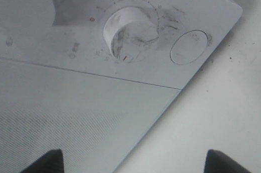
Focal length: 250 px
The estimated width of the round button at (189,46) is 35 millimetres.
